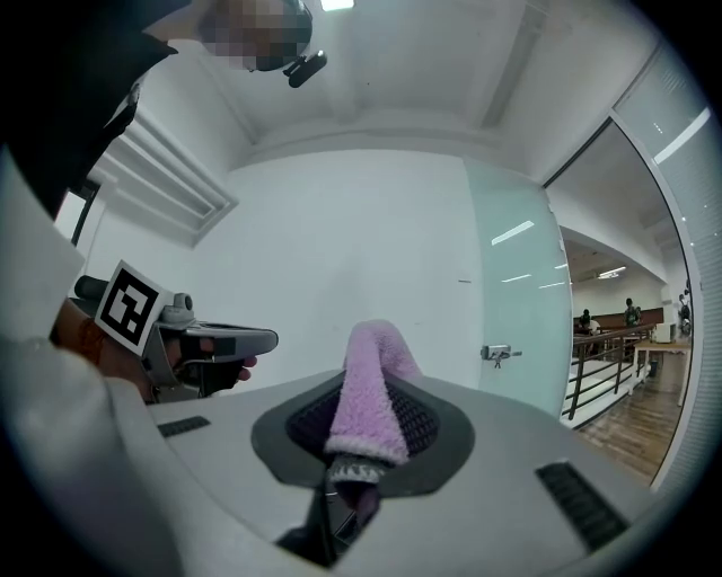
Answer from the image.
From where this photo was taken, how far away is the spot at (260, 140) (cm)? 163.0
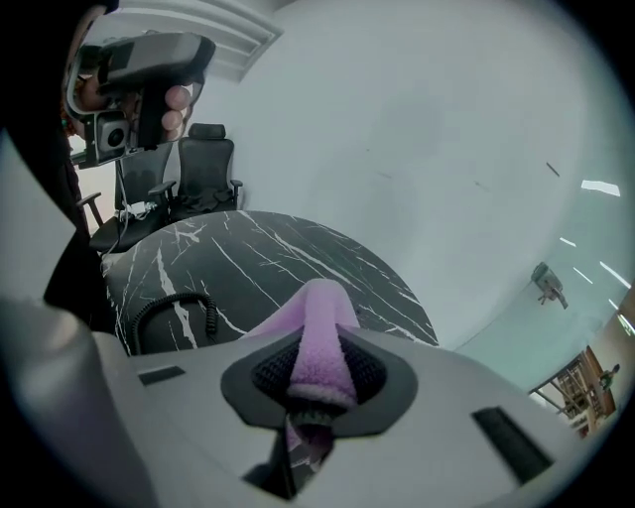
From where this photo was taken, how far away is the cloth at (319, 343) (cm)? 8.4
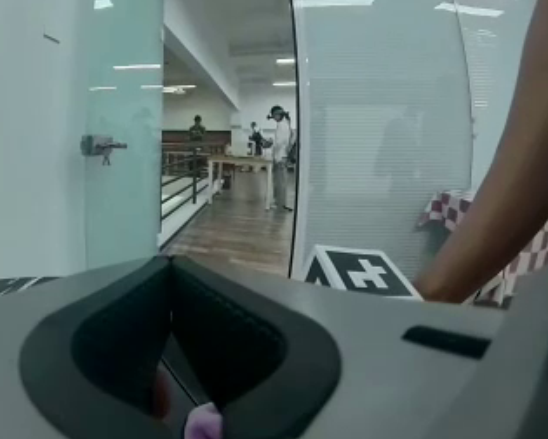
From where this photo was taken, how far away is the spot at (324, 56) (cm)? 140.8
